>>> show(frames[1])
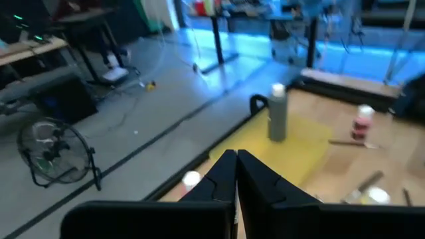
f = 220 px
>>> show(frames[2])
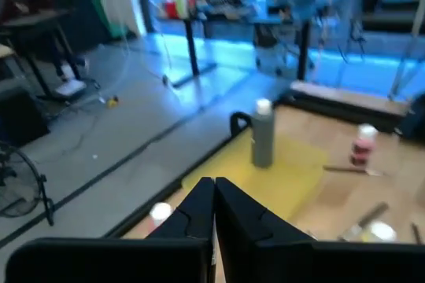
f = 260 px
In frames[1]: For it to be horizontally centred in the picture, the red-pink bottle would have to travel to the left.
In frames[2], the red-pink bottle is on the right.
